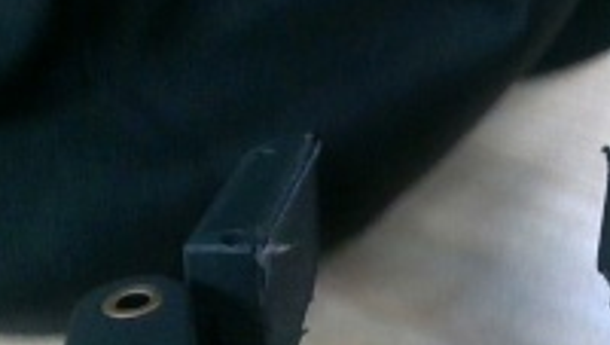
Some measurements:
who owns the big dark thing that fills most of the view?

i can't tell who owns it from a photo.

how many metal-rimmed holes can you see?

there's just one.

Roughly how far is point (224, 322) from the point at (175, 7) in the actual scene?

~12.4 cm

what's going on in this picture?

it's a blurry close-up of a big dark piece of material over a pale surface, with dark gripper-like parts in front of it.

What distance is point (224, 322) from the camera at?

~7.6 cm

